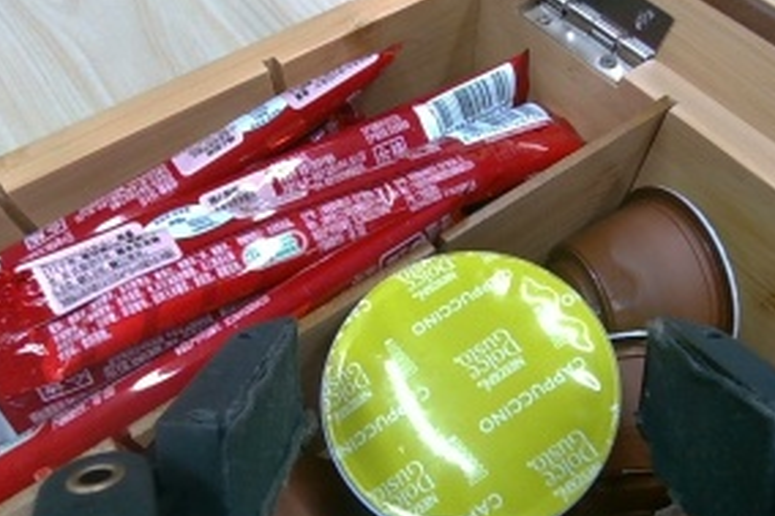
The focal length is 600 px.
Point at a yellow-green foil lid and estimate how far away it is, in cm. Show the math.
Pixel: (470, 405)
Endpoints: (323, 398), (618, 398)
Size in pixels = 618 - 323 = 295 px
Actual size ~ 5.2 cm
Distance = focal length * actual size / size in pixels = 600 * 5.2 / 295 = 10.6 cm
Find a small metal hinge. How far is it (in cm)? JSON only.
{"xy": [601, 23], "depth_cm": 15.7}
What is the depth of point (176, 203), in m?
0.13
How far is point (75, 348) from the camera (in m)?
0.10
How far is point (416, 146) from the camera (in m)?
0.15
